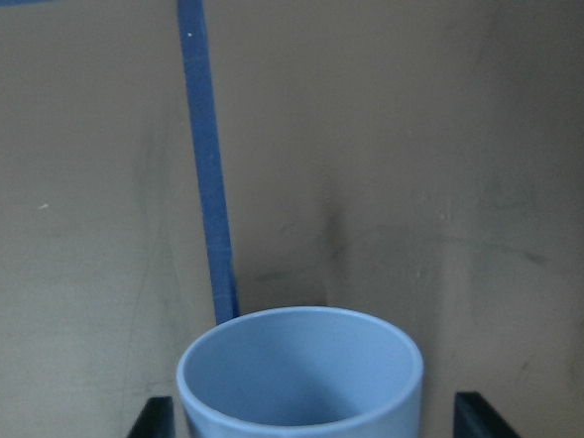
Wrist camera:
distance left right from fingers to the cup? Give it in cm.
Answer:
left: 0.7 cm
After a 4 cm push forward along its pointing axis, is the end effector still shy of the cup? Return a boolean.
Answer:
false
